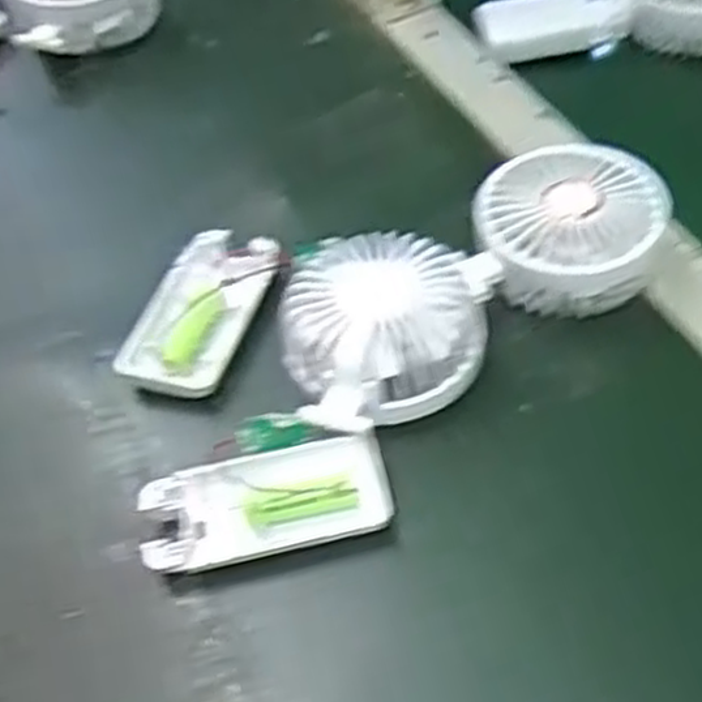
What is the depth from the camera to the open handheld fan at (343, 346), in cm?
43.0
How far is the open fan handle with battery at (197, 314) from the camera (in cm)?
47.6
